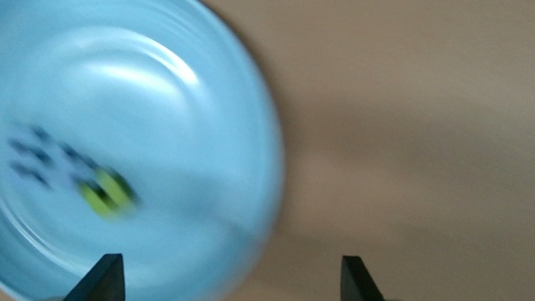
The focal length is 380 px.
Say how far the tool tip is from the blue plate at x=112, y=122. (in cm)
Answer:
11.2 cm
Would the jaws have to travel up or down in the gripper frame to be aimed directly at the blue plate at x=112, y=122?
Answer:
up
